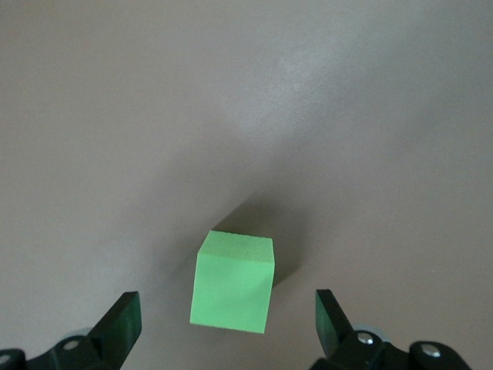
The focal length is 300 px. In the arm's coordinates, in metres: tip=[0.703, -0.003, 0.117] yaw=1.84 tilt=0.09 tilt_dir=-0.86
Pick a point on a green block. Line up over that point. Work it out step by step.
Green block: pixel (235, 264)
Going straight down, the gripper lands at: (245, 228)
Gap right in the image ≈ -0.004 m
Gap up in the image ≈ -0.012 m
Image right, in the arm's axes = (cos(yaw), sin(yaw)) = (cos(1.84), sin(1.84)) = (-0.266, 0.964)
Image up, in the arm's axes = (-sin(yaw), cos(yaw)) = (-0.964, -0.266)
Move = gap right × image right + gap up × image up = -0.004 × (-0.266, 0.964) + (-0.012) × (-0.964, -0.266) = (0.013, -0.001) m
Target = tip + move = (0.703, -0.003) + (0.013, -0.001) = (0.716, -0.004) m
Distance to move = √(0.013² + (-0.001)²) = 0.013 m
Lined up before the move (within 0.02 m)? 0.013 < 0.02, so yes
